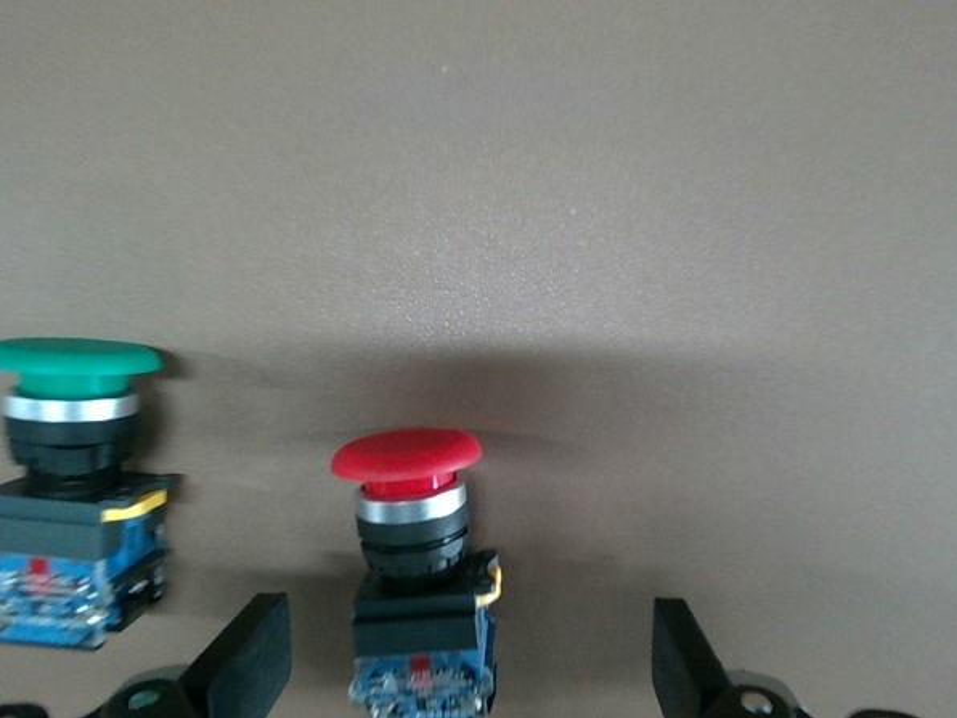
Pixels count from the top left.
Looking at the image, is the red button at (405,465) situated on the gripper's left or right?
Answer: Left.
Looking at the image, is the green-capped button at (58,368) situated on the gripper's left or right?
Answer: Left.
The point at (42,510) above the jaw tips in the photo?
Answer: Yes.
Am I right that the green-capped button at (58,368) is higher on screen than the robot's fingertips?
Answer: Yes.
